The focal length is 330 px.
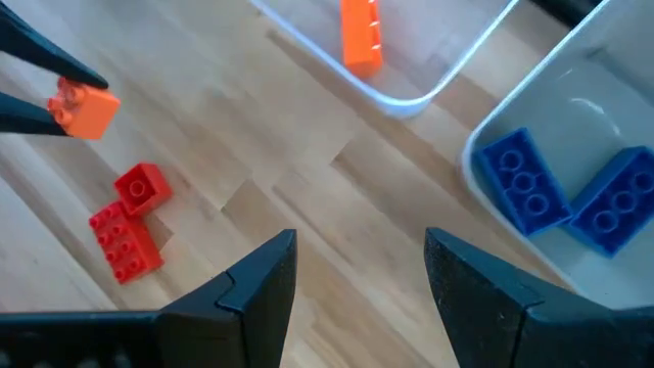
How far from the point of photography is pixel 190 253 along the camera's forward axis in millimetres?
284

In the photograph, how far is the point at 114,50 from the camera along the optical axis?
30.2 cm

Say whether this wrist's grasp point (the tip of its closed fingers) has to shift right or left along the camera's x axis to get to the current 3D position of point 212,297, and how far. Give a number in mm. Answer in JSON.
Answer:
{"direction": "left", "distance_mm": 34}

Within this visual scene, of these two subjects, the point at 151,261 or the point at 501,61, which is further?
the point at 151,261

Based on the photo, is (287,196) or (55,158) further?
(55,158)

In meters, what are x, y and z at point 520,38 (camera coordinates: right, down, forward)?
(0.136, -0.107, 0.239)

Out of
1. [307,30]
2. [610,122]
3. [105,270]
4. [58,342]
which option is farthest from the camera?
[105,270]

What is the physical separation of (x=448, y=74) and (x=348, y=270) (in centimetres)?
16.7

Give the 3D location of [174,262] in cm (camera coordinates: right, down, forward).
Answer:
(-13.8, 6.7, 28.6)

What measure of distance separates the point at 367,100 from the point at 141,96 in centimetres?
20.3

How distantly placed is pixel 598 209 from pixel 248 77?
0.886 feet

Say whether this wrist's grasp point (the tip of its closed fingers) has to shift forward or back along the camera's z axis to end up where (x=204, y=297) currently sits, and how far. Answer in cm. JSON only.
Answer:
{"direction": "back", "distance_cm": 4.6}

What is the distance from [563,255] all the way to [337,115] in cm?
19.2

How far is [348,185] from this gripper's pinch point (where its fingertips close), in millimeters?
153

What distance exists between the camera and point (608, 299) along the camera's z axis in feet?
0.740

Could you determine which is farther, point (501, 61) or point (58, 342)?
point (501, 61)

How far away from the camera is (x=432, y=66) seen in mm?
251

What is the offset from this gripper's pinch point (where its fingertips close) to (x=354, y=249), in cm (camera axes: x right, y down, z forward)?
(0.6, 3.2, 15.0)

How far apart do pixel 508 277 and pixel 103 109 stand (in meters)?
0.255

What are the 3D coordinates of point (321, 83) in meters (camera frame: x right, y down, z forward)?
(-0.010, -0.082, 0.267)

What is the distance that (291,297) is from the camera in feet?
0.310

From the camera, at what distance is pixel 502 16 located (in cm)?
23.6

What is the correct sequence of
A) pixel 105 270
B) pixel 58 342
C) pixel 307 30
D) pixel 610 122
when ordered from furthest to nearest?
pixel 105 270
pixel 307 30
pixel 610 122
pixel 58 342

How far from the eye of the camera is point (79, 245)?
0.304 meters

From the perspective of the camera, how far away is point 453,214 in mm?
247

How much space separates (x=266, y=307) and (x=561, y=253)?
0.237 m

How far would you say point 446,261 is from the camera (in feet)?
0.290
